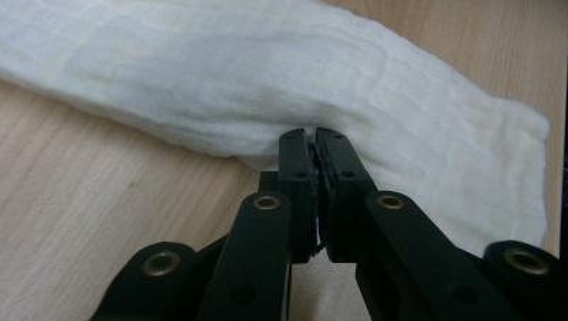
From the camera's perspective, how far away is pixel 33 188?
95 millimetres

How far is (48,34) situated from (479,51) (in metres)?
0.178

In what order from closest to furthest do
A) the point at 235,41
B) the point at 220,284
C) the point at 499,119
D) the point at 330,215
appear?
the point at 220,284 → the point at 330,215 → the point at 235,41 → the point at 499,119

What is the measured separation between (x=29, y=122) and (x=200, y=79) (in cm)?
6.0

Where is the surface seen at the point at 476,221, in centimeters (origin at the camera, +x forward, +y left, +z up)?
(10.6, -6.8, -2.1)

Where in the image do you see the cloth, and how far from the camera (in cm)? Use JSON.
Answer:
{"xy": [272, 75], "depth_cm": 9.3}

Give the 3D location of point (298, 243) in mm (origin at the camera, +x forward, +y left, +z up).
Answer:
(76, -4, -21)

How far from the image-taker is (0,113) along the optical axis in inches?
3.94

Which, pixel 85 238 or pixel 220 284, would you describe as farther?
pixel 85 238

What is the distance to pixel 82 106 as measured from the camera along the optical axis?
3.97 inches

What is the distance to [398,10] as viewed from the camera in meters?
0.149

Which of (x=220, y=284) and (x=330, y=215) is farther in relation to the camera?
(x=330, y=215)

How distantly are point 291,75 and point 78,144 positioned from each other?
2.87 inches

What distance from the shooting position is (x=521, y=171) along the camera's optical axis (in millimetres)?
127

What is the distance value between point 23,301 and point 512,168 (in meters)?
0.173

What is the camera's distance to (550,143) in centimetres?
13.9

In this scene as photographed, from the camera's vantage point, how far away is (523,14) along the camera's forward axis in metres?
0.167

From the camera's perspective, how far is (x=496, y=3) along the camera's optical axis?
0.166 meters
